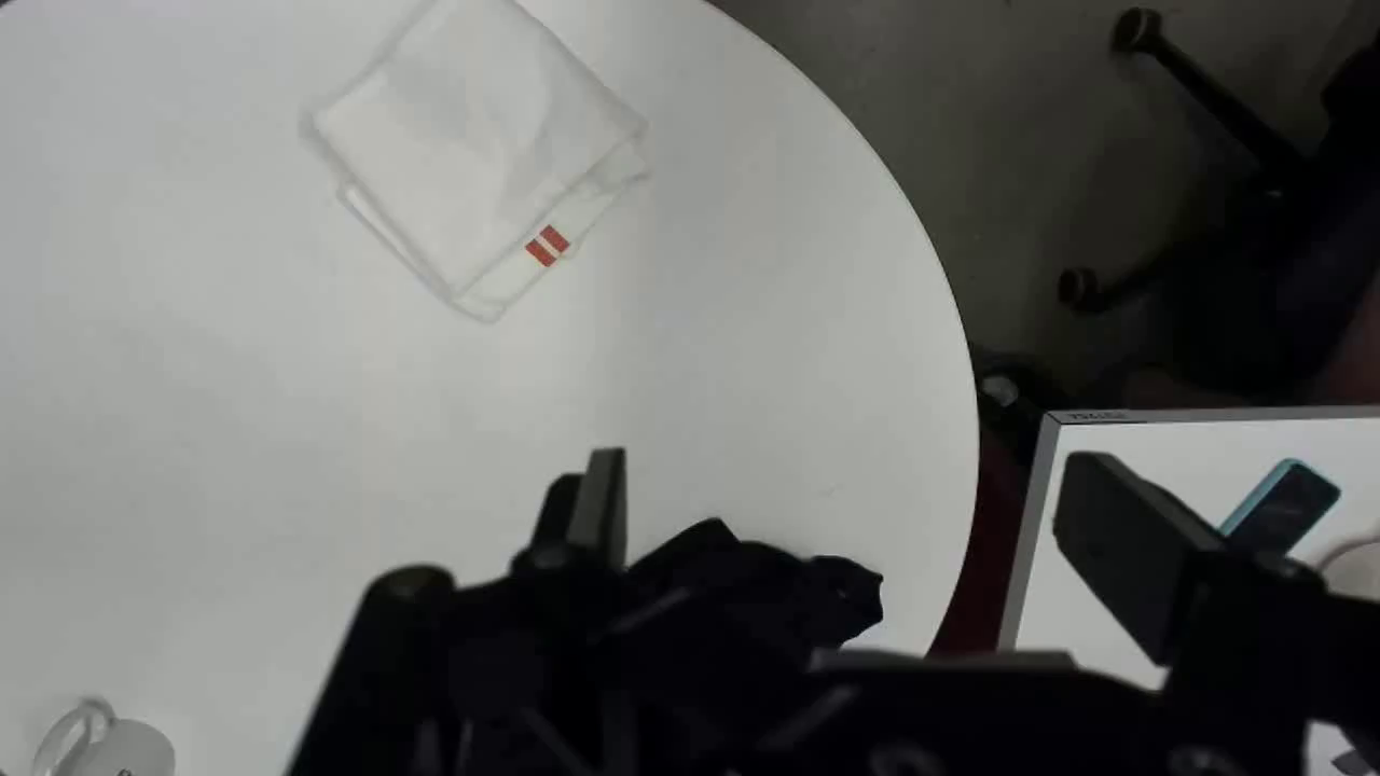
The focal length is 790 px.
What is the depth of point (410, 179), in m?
0.541
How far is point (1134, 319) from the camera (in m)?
1.501
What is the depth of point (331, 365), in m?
0.584
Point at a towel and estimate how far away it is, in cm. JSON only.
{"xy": [475, 140], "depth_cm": 53.6}
